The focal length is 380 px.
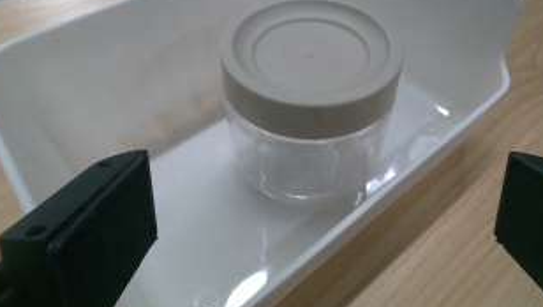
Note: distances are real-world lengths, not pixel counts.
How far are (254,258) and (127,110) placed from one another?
0.357 ft

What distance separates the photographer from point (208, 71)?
0.241 meters

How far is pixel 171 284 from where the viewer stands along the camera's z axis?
195 mm

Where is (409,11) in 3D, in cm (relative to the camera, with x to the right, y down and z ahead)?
(9.1, -9.3, 24.3)

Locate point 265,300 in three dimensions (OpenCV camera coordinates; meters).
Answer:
(-0.002, 0.055, 0.145)

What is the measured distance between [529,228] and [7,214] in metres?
0.251

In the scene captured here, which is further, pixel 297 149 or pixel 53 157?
pixel 53 157

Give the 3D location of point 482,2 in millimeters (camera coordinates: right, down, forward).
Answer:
(117, -84, 203)

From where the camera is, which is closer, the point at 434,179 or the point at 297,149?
the point at 297,149

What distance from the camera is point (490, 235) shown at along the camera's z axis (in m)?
0.201

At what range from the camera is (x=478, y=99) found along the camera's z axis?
0.225m

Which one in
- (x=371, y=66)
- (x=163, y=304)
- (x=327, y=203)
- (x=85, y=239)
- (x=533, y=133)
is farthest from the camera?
(x=533, y=133)

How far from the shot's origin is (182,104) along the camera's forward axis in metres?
0.242

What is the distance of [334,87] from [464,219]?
0.118 m

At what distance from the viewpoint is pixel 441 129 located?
246mm

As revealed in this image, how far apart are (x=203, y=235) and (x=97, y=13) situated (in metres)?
0.122

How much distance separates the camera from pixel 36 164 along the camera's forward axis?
0.157 metres

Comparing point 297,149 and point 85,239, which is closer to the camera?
point 85,239

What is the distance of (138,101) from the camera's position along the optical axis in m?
0.221

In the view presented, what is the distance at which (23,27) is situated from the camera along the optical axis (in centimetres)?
34.4

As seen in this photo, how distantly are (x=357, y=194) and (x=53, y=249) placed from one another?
0.179 m

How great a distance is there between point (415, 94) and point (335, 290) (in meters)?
0.150

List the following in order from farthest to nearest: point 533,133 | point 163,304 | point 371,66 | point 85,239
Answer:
point 533,133, point 163,304, point 371,66, point 85,239
